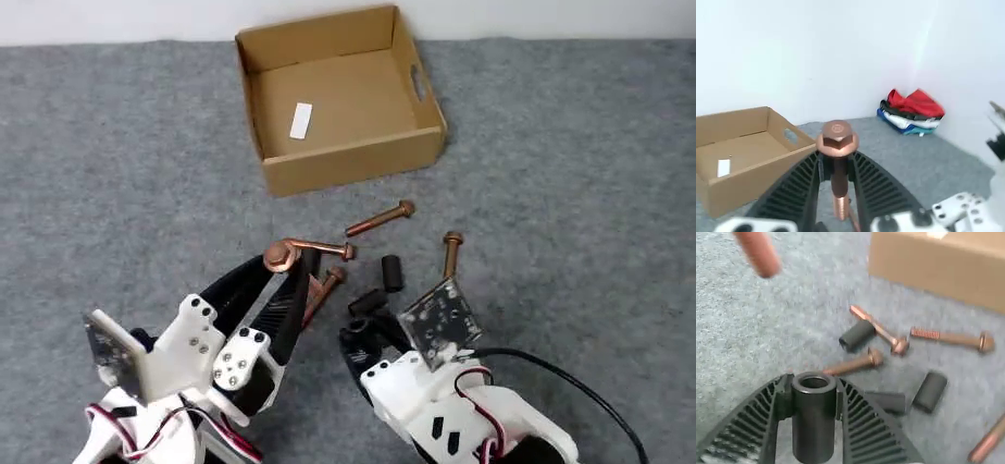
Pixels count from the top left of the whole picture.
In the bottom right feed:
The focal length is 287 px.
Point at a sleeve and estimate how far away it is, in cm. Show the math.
Location: (813, 425)
Edges: (792, 418), (835, 418)
Apparent size = 835 - 792 = 43 px
Physical size ~ 1.9 cm
Distance = focal length * physical size / apparent size = 287 * 1.9 / 43 = 12.7 cm
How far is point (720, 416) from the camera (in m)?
0.246
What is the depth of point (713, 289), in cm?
32.3
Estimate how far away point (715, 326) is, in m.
0.295
